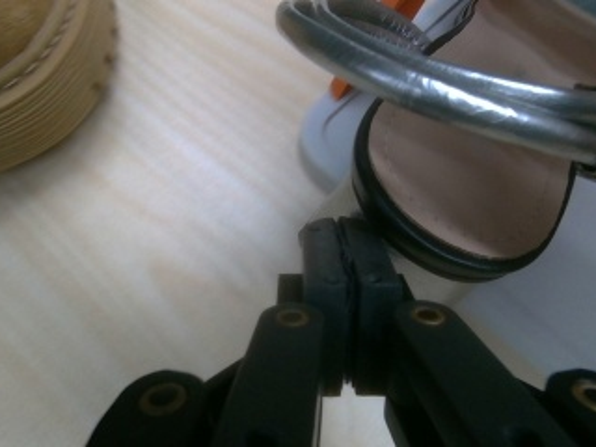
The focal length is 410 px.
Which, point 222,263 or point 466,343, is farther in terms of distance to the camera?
point 222,263

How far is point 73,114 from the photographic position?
155mm

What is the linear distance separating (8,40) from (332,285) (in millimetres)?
136

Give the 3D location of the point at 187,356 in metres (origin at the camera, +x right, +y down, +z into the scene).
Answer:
(-0.040, 0.048, 0.147)

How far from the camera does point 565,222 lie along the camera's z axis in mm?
163

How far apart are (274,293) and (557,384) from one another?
10.8 cm

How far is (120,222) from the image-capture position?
0.16 meters

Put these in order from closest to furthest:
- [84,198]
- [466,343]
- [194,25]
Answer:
[466,343] → [84,198] → [194,25]

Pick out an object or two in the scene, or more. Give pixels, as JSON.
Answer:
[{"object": "silver-strapped sandal", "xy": [462, 203]}]

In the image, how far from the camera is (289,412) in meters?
0.05

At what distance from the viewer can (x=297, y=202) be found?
16.9 centimetres

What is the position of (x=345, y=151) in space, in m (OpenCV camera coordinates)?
(0.019, -0.029, 0.165)

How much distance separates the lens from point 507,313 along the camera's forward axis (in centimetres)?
15.0

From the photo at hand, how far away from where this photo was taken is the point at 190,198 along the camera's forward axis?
0.17 m

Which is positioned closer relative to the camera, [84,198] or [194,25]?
[84,198]

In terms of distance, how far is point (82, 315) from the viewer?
149 mm

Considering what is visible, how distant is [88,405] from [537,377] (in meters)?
0.16
